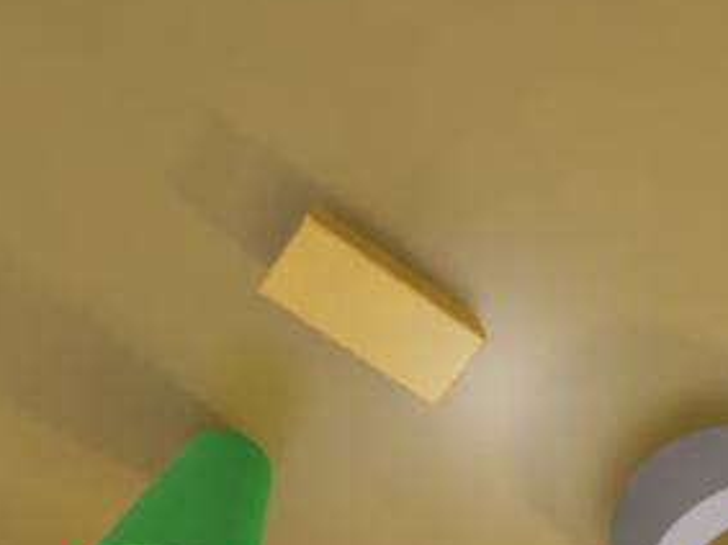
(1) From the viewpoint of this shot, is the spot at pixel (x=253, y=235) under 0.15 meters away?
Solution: no
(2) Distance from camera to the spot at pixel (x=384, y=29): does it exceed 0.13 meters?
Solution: yes
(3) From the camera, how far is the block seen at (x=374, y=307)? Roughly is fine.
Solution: 0.28 meters
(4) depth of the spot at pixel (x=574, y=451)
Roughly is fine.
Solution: 0.33 meters
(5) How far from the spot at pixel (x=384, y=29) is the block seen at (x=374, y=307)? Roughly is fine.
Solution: 0.11 meters
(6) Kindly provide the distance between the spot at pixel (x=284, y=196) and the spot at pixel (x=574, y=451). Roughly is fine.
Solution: 0.18 meters
